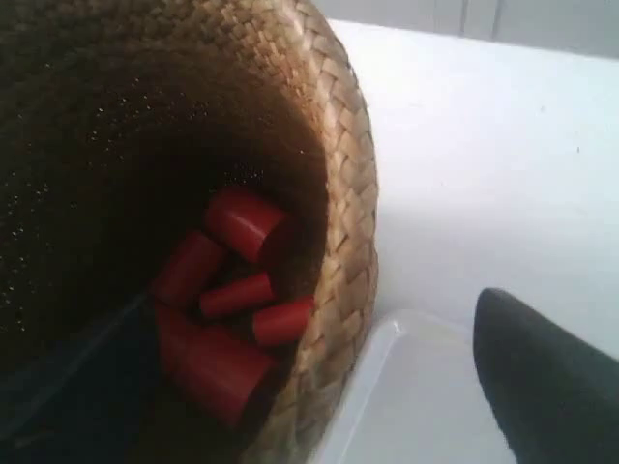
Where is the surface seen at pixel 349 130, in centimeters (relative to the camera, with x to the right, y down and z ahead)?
(1.1, -2.2, 12.4)

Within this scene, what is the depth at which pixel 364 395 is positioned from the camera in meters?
0.33

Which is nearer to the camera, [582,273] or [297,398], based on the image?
[297,398]

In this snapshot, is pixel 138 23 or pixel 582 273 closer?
pixel 138 23

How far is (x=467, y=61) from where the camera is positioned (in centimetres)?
40.0

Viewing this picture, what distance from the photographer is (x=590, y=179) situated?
0.35 metres

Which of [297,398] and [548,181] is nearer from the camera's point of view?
[297,398]

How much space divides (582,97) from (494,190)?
0.336 ft

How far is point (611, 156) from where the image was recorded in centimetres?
34.9

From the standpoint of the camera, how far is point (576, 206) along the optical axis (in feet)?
1.12

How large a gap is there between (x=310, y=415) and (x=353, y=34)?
0.39 metres

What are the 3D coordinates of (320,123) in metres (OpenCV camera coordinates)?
(0.003, -0.025, 0.132)

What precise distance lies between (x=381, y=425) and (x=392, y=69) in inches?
11.11

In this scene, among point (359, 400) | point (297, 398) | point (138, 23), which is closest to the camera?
point (297, 398)

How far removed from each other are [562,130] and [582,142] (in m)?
0.02

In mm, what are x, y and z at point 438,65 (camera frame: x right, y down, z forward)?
(110, -125, 404)

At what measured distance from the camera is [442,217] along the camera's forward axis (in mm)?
358

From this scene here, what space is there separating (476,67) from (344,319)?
35.0 centimetres

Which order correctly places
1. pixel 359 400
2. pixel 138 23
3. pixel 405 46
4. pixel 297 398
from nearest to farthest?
pixel 297 398, pixel 138 23, pixel 359 400, pixel 405 46

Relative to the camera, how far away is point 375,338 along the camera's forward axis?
0.34m

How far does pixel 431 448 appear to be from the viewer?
1.005ft

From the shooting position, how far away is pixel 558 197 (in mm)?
346

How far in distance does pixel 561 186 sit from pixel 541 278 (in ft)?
0.23
